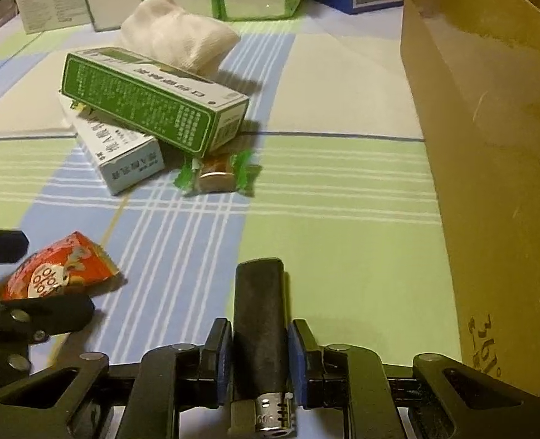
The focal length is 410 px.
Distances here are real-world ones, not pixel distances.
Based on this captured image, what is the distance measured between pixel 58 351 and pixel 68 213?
95 mm

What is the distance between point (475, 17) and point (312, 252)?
0.134m

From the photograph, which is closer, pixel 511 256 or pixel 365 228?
pixel 511 256

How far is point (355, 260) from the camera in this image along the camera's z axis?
0.200 metres

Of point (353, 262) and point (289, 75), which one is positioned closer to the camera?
point (353, 262)

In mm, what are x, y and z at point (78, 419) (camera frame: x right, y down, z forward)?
(-34, 36, 63)

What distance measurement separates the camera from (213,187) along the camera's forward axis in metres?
0.237

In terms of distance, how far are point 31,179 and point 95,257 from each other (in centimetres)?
11.8

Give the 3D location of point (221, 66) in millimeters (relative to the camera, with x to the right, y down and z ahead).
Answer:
(-42, -134, 348)

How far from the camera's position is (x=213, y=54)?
280mm

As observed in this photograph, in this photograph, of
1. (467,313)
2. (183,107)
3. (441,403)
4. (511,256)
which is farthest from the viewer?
(183,107)

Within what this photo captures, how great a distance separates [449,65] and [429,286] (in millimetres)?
111

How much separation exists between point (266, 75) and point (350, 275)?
0.205 metres

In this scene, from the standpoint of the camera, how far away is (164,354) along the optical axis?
9.2 centimetres

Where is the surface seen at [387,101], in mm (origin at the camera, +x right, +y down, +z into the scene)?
(89, -89, 298)

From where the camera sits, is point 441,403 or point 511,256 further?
point 511,256

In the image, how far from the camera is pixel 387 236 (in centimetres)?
21.0

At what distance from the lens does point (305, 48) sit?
1.199 feet

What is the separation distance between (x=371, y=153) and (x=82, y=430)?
230mm

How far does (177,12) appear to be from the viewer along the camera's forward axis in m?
0.280

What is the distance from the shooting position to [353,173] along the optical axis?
0.244 meters

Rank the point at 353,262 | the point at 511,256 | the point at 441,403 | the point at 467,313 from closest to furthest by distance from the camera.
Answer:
the point at 441,403, the point at 511,256, the point at 467,313, the point at 353,262

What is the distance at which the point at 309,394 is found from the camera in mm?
96
